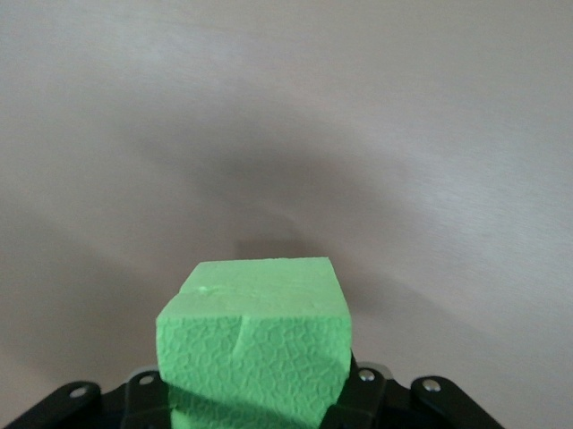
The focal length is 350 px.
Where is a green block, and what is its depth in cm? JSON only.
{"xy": [255, 337], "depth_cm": 10.2}
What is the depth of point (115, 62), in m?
0.23
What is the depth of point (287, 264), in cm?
15.0
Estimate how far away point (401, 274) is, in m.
0.21
